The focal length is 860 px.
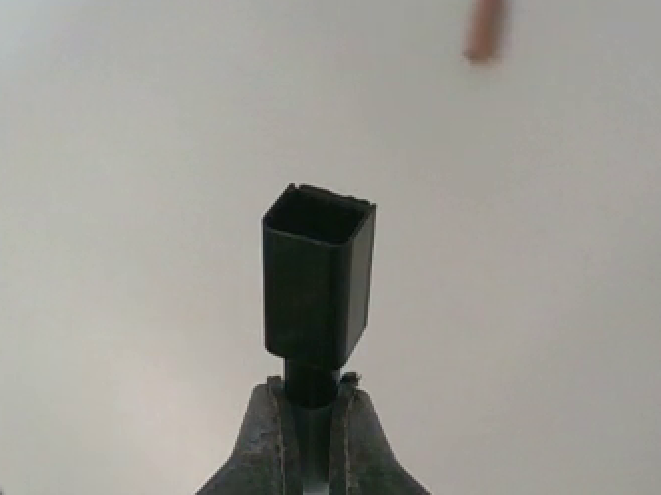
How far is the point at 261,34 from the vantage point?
43.2cm

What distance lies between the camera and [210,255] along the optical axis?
414 millimetres

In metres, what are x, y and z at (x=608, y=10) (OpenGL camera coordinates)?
(0.118, 0.100, -0.371)

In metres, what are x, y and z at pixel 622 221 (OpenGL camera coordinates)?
(0.117, 0.010, -0.348)

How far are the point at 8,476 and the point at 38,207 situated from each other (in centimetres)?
14.1

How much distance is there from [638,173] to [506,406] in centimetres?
10.8

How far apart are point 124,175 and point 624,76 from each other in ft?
0.800

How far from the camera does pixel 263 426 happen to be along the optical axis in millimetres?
121

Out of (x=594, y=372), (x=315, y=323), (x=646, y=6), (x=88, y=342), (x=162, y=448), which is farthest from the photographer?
(x=88, y=342)

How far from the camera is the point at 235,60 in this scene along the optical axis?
43.3 cm

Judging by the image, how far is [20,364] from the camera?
440mm

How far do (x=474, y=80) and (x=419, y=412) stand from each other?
148 mm

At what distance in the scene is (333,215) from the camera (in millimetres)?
114

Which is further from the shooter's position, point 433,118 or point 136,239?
point 136,239

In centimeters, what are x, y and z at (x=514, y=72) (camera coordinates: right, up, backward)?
(8.0, 7.6, -38.0)

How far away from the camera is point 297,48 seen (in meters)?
0.422

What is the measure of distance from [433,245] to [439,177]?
0.030m

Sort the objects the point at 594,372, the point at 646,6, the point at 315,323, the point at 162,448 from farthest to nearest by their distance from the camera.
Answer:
the point at 162,448, the point at 646,6, the point at 594,372, the point at 315,323

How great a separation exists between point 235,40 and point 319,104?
0.061 meters

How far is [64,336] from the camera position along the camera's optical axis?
434 millimetres

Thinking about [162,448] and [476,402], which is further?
[162,448]

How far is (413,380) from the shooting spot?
1.193 feet

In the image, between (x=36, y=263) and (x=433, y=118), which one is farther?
(x=36, y=263)
